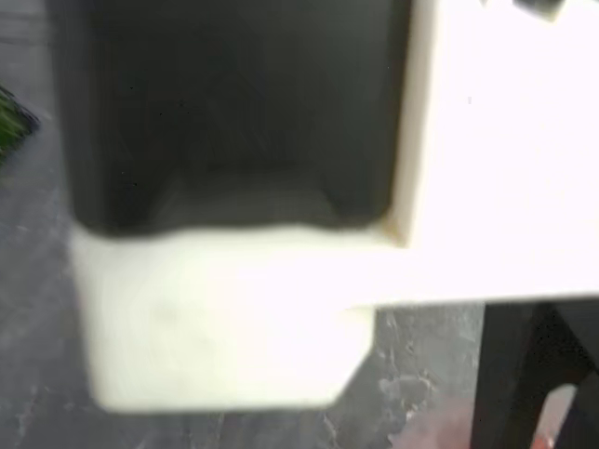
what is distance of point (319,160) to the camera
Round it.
Close to 0.06 m.
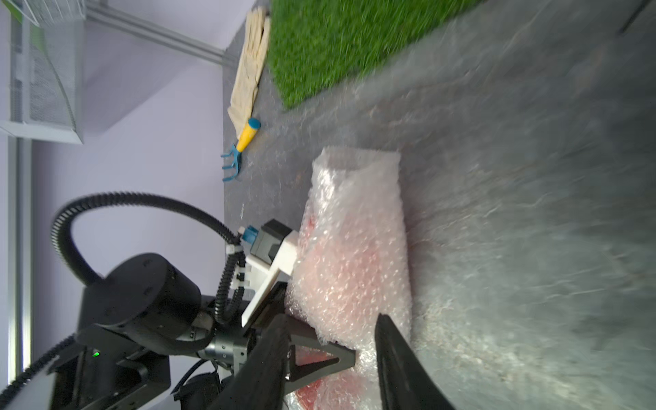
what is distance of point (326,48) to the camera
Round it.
Close to 0.27 m.
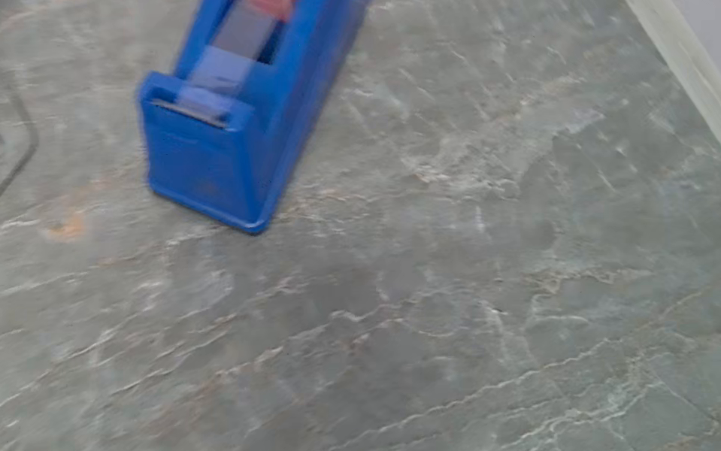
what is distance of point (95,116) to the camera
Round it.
Close to 0.24 m.
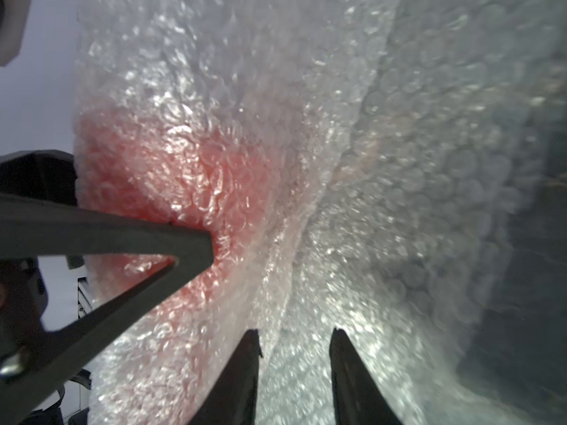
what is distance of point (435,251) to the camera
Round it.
Close to 0.10 m.
